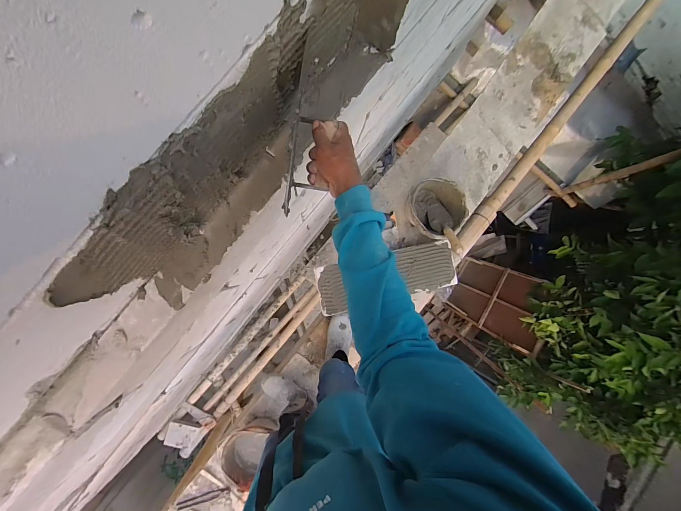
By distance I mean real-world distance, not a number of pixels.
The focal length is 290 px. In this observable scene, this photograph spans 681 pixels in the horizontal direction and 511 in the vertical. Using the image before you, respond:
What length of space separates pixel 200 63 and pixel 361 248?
0.890 ft

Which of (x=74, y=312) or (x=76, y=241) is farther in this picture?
(x=74, y=312)

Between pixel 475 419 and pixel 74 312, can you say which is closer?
pixel 475 419

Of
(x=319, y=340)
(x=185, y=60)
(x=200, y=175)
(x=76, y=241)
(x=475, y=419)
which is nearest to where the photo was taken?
(x=475, y=419)

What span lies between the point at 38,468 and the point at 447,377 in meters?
0.701

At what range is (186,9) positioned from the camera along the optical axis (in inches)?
9.90

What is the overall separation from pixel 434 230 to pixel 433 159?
0.304 m

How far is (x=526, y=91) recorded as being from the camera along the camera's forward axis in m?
1.241

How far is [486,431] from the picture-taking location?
0.213 metres

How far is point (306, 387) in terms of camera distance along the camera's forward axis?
1207mm

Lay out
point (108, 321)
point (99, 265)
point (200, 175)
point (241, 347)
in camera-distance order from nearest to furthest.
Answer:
point (99, 265), point (200, 175), point (108, 321), point (241, 347)

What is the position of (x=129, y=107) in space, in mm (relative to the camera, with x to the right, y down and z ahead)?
(-195, -136, 270)

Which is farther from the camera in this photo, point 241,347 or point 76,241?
point 241,347

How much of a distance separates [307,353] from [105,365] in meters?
0.794

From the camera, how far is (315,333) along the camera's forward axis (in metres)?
1.237

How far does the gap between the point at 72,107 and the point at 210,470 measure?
138.0 cm

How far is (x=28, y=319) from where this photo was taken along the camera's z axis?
1.137ft

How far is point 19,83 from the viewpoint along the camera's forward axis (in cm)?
19.1

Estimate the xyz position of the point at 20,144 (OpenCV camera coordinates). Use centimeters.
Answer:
(-23.6, -8.2, 21.6)

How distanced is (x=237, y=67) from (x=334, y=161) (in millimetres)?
161

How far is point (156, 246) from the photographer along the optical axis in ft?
1.552

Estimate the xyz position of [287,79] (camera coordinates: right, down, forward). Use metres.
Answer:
(-0.084, -0.280, 0.465)

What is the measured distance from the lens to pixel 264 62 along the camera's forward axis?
1.265 ft
